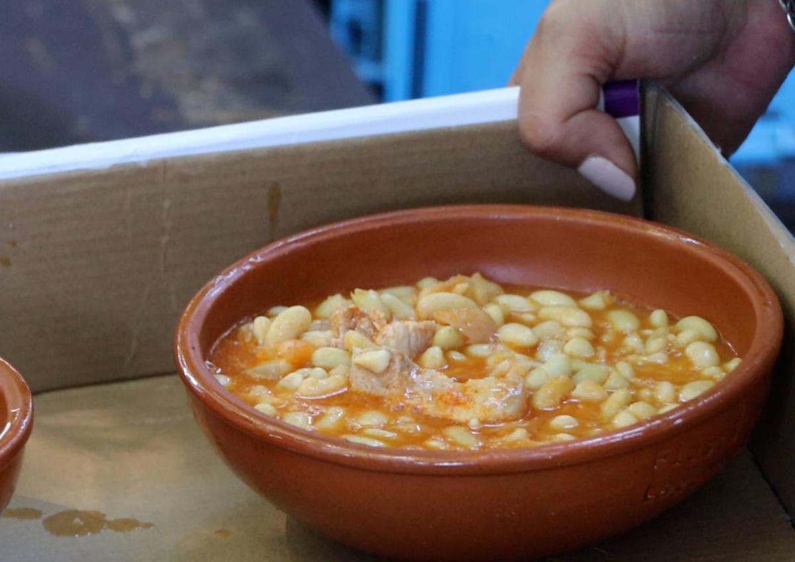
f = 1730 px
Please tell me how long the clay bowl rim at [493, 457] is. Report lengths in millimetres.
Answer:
155 millimeters.
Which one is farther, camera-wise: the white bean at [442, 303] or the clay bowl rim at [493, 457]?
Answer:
The white bean.
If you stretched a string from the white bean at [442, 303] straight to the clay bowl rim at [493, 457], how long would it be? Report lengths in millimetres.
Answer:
108 millimeters.
